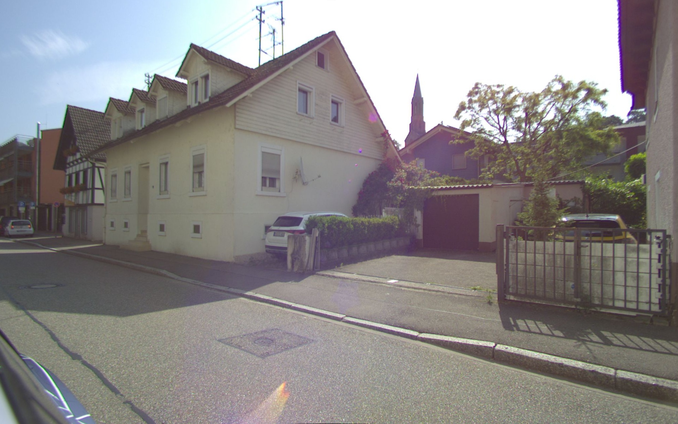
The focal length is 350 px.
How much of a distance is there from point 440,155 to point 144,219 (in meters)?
22.7

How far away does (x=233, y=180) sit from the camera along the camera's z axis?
1163cm

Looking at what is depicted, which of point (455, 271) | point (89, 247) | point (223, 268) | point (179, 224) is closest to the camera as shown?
point (455, 271)

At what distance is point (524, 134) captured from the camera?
23.3 metres

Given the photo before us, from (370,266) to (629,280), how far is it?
5.99 metres

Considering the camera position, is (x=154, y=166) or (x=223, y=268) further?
(x=154, y=166)

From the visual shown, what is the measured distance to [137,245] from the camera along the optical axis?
1606cm

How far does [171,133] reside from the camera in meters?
14.8

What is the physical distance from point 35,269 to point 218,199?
19.1ft

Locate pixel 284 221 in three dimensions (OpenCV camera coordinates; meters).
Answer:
(-1.55, 0.33, 11.12)

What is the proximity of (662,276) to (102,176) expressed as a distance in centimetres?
2754

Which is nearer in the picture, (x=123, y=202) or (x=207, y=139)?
(x=207, y=139)

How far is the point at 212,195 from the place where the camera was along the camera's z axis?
1249 centimetres

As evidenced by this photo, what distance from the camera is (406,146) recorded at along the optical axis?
3098 centimetres

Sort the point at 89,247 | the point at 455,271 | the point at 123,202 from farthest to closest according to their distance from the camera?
the point at 89,247, the point at 123,202, the point at 455,271

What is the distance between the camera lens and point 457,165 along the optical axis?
28908 mm

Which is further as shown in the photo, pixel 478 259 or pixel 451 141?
pixel 451 141

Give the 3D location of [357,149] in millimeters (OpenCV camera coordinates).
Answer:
(1137, -2765, 16496)

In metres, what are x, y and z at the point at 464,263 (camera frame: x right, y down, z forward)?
(3.92, 1.53, 10.53)

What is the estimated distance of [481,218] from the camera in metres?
13.1

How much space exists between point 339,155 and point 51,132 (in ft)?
122

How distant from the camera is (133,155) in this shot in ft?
57.8

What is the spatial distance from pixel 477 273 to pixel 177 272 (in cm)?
831
